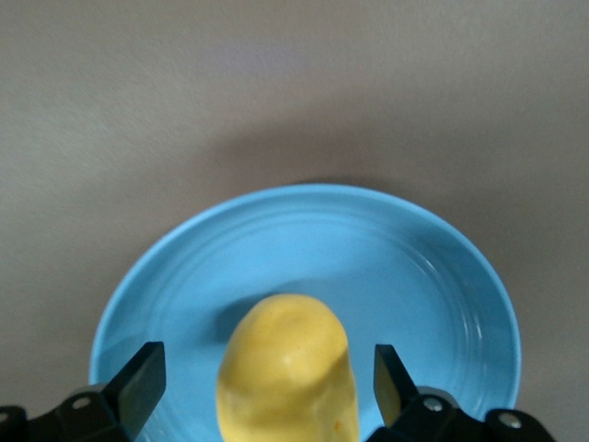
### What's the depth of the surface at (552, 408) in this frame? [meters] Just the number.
0.208

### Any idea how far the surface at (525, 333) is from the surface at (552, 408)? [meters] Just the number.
0.054

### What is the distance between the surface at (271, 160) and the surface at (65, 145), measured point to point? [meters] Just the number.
0.093

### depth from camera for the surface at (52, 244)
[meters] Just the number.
0.170

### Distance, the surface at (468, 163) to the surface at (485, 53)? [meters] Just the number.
0.050

